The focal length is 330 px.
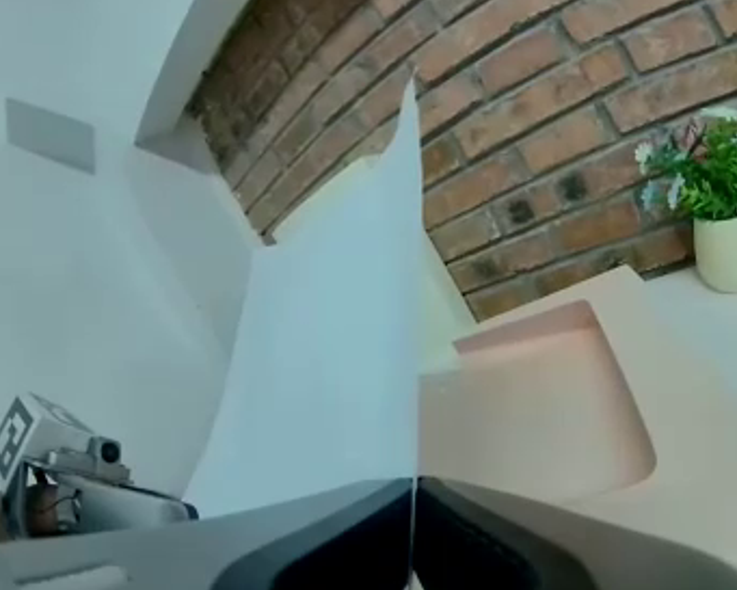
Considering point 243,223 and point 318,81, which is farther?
point 243,223

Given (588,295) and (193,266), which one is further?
(193,266)

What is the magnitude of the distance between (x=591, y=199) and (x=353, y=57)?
39.8 centimetres

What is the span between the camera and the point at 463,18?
1.115 feet

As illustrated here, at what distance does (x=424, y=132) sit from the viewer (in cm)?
43.7

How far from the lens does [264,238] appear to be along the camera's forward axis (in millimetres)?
721

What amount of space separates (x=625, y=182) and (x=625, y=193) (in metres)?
0.014

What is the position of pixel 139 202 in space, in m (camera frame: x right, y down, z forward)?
(-0.461, -0.188, 0.594)

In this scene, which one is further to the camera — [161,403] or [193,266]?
[193,266]

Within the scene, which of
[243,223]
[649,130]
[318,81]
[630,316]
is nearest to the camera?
[630,316]

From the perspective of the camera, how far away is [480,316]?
0.509 metres

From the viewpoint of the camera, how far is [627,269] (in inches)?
11.16

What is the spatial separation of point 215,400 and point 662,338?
2.253 ft

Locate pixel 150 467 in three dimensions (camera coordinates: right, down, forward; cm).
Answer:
(-41.8, 31.2, 51.8)

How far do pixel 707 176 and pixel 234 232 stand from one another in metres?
0.790

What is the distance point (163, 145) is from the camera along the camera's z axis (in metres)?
0.644

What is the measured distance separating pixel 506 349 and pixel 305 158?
464mm

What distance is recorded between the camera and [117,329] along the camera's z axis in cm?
54.8

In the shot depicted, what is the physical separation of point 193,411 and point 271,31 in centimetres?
70.1

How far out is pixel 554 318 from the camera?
323mm

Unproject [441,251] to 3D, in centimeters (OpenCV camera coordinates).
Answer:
(11.4, -6.9, 50.0)

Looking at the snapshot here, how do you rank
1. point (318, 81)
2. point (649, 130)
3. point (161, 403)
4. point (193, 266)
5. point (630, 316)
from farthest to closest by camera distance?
point (193, 266), point (161, 403), point (318, 81), point (649, 130), point (630, 316)

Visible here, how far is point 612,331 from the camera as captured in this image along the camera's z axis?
214 millimetres
